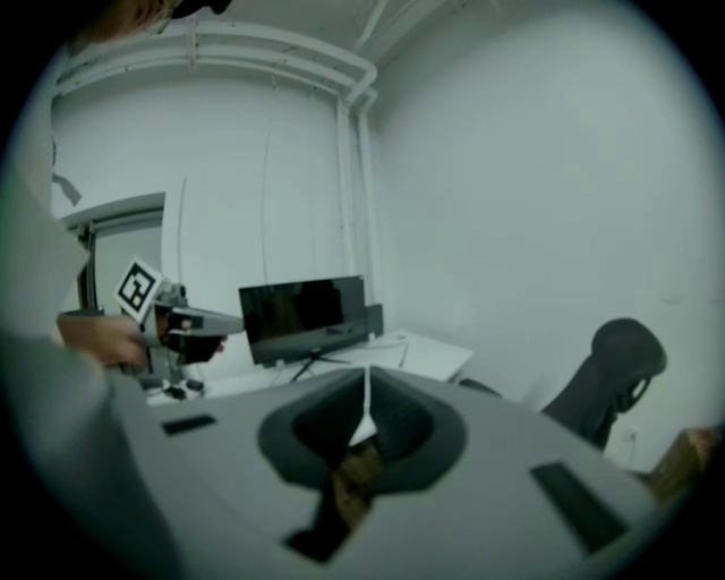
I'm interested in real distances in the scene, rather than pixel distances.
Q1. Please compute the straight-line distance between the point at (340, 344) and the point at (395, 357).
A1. Approximately 31.8 centimeters.

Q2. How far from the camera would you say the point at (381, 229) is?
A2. The point at (381, 229) sits about 131.2 centimeters away.

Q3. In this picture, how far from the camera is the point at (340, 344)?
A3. It's roughly 91.0 centimeters from the lens.

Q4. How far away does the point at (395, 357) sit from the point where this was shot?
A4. It's about 91.0 centimeters away.

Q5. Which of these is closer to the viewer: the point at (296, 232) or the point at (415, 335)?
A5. It looks like the point at (296, 232) is nearer.

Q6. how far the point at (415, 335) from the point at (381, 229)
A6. I'd say 85.6 centimeters.

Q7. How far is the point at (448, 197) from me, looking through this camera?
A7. That's 93.7 centimeters.

